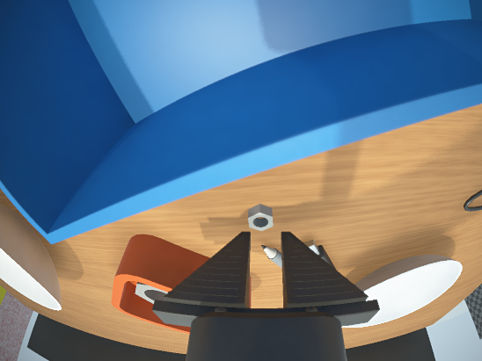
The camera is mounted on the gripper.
Prompt: How far is the nut at pixel (x=260, y=221) from the end effector fingertips? Answer in cm.
Response: 0.8 cm

Prompt: how much further does the gripper need to advance to be level with the bowl at pixel (x=407, y=285)
Answer in cm.
Response: 0.8 cm

Prompt: What about point (x=244, y=205), within 1 cm of the jaw tips?
a) No b) Yes
Response: a) No

